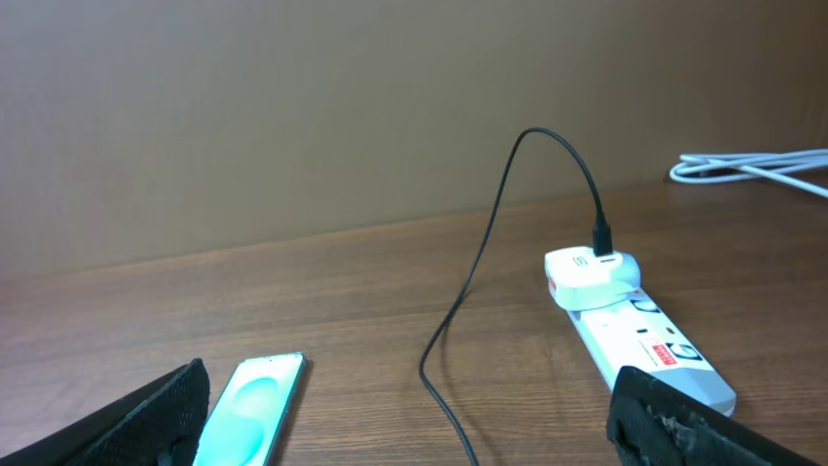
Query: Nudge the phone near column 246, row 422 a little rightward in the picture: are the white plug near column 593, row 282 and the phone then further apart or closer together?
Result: closer together
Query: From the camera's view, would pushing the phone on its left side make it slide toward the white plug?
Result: yes
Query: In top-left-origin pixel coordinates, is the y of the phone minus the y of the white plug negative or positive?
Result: positive
